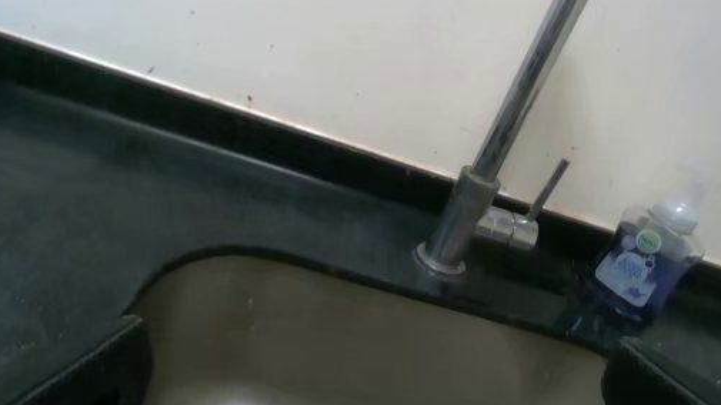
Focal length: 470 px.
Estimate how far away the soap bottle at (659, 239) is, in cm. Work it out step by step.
Real span ≈ 14.9 cm
Opposite edges: (617, 311), (699, 175)
Apparent span = sqrt((699 - 617)^2 + (311 - 175)^2) = 159 px
Depth = focal length * real span / apparent span = 470 * 14.9 / 159 = 44.0 cm
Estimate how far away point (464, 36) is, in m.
0.440
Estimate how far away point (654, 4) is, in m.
0.428
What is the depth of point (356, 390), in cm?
42.0
